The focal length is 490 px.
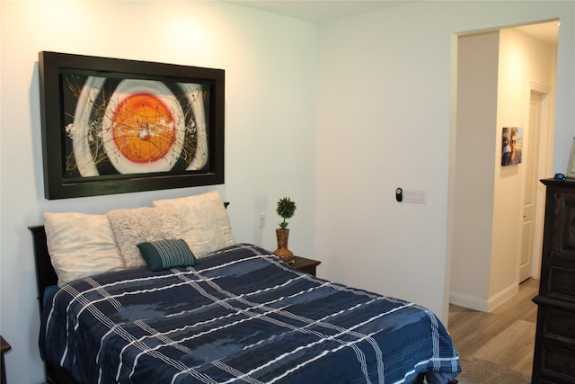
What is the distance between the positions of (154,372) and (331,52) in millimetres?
3311

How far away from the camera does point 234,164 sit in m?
4.00

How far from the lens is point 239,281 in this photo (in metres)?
2.97

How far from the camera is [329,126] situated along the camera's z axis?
4.53 m

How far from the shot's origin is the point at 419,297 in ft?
13.2

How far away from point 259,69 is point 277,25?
44cm

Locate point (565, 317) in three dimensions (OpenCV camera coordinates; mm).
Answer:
(1632, 738, 2871)

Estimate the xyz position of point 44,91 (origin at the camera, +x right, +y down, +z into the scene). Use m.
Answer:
(-1.43, -0.59, 2.88)

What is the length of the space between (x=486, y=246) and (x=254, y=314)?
2.96 meters

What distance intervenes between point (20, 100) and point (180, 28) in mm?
1234

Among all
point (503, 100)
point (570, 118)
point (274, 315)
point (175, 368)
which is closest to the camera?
point (175, 368)

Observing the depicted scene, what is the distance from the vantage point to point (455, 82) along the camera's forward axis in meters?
3.80

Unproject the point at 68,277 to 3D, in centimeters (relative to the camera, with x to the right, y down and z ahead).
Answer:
(-125, 49, 280)

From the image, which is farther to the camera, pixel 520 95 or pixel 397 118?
pixel 520 95

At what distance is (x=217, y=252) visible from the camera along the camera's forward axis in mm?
3402

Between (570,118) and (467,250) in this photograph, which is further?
(467,250)

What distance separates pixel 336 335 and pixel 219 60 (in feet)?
8.02

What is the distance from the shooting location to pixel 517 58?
477 cm

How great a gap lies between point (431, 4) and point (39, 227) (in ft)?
10.4

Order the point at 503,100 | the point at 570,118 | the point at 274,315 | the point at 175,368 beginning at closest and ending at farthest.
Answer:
the point at 175,368 → the point at 274,315 → the point at 570,118 → the point at 503,100

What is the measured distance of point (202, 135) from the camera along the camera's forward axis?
373 centimetres

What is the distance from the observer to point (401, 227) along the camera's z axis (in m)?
4.11

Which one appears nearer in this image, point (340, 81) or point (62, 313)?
point (62, 313)
